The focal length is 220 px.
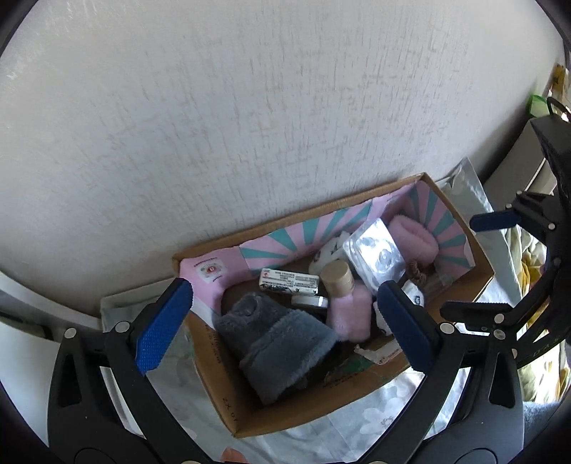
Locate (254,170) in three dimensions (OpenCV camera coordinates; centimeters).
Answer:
(-2.4, -4.8, 17.3)

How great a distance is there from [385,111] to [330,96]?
0.208 ft

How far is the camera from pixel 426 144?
0.221m

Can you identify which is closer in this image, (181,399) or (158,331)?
(158,331)

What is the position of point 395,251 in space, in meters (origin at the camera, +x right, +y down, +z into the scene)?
(0.132, 0.027, 0.239)

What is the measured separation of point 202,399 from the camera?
0.180 meters

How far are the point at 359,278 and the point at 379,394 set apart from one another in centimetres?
14.6

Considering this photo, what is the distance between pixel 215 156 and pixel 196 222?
0.242 ft

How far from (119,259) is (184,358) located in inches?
5.33

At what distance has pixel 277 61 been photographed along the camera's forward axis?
10.4 centimetres

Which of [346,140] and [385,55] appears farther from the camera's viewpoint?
[346,140]

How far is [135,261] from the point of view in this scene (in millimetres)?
208

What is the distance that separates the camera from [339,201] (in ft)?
0.699

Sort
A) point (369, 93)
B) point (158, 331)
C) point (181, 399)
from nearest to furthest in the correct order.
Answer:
point (158, 331)
point (369, 93)
point (181, 399)

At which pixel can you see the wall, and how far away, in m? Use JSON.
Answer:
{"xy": [250, 107], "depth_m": 0.127}

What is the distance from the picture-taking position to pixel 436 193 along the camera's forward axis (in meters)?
0.230

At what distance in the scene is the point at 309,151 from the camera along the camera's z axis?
0.177 meters

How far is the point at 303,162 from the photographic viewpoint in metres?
0.184
